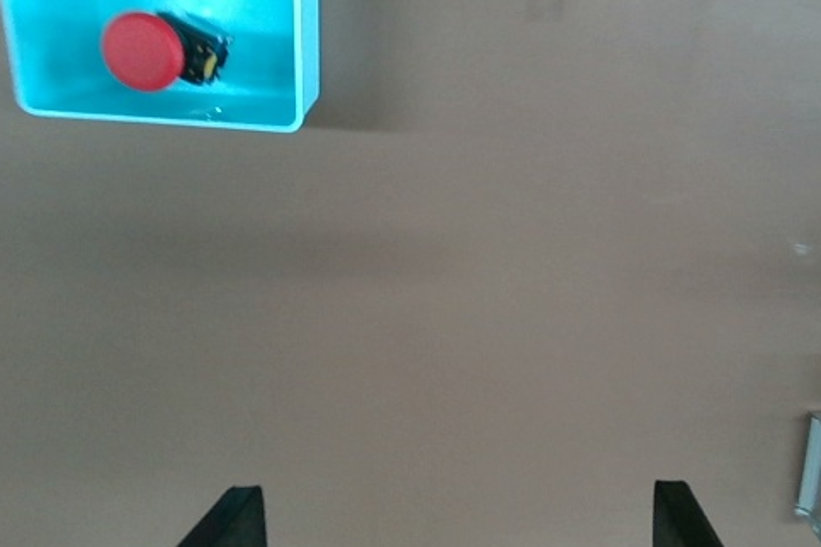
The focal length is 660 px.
Relative to the hand, does the red button fall on the left or right?
left

Along the approach direction, how far is the red button past the fingertips? Answer in centimetres. Leave out the unit.
17.0

Please tell me if, in the camera image, the end effector must shift up or down to be aimed at the red button.
up

